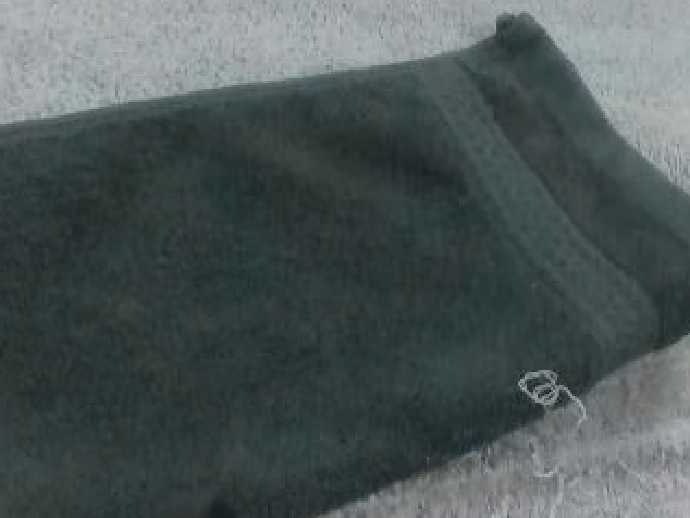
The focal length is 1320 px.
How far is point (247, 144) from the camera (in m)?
0.359
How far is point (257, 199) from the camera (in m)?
0.351
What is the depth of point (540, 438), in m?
0.364
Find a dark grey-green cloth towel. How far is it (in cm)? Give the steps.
Location: (273, 297)
Edges: (217, 91), (360, 496)
Apparent size = √((360 - 217)² + (496 - 91)²) = 430 px
True size ≈ 11.8 cm
Depth = focal length · true size / apparent size = 1320 · 11.8 / 430 = 36.2 cm
